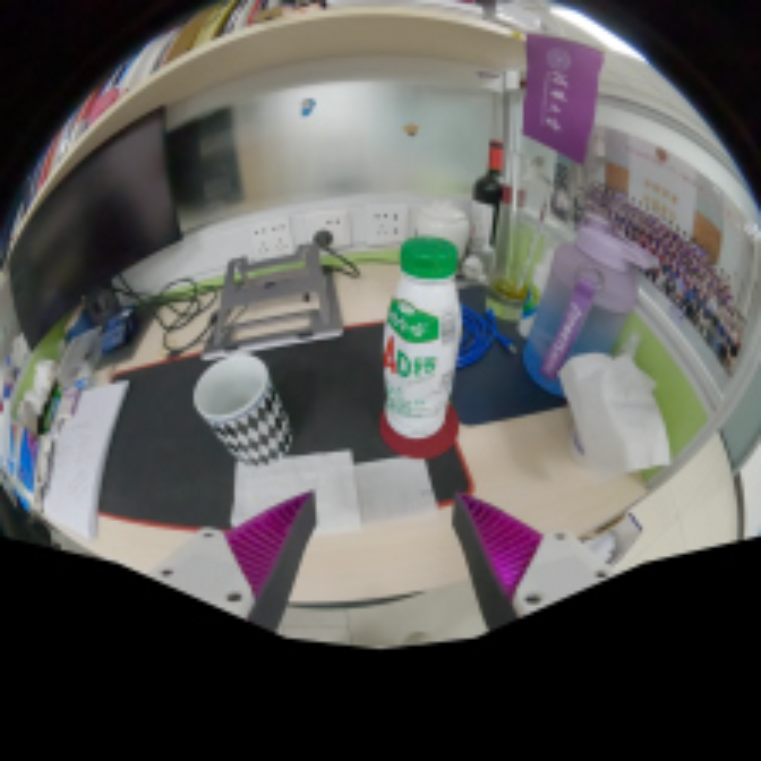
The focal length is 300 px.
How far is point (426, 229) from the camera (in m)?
0.472
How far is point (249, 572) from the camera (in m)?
0.072
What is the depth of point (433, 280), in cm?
19.3
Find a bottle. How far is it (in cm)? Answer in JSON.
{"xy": [422, 327], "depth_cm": 20.8}
